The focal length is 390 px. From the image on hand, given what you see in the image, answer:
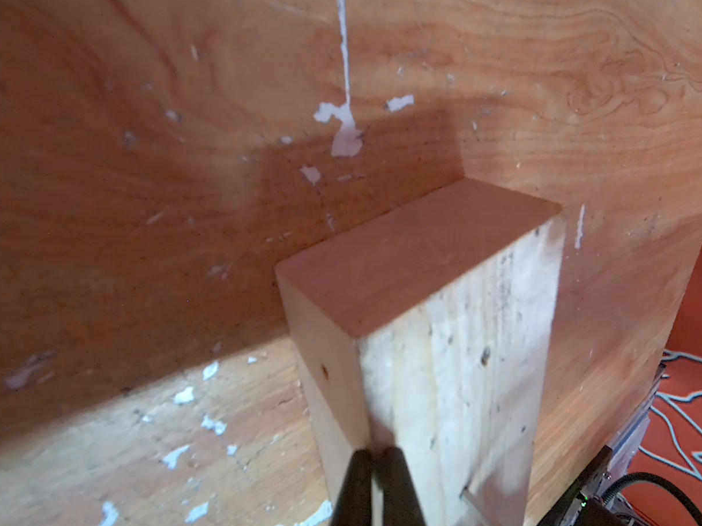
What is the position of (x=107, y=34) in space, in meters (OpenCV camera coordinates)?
(-0.042, -0.038, 0.070)

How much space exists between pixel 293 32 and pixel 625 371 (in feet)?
1.519

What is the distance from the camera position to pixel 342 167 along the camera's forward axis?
107 millimetres

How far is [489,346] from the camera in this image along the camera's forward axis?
108mm

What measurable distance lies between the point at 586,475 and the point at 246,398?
0.473 m

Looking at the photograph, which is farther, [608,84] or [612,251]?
[612,251]

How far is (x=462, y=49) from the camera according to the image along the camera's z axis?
0.119 metres

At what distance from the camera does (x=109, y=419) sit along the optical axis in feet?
0.307

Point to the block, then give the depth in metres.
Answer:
(452,334), 0.095 metres

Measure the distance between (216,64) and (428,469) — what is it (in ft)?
0.356

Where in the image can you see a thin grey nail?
[489,517]

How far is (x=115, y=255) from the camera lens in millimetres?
83

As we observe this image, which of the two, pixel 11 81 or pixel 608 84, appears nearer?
pixel 11 81

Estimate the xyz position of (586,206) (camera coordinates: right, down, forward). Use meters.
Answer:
(0.135, -0.031, 0.212)

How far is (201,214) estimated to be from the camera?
9.0cm

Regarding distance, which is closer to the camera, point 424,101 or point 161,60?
point 161,60

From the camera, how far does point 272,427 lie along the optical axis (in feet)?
0.407

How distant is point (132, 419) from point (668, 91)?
0.319 meters

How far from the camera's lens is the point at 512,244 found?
9.8cm
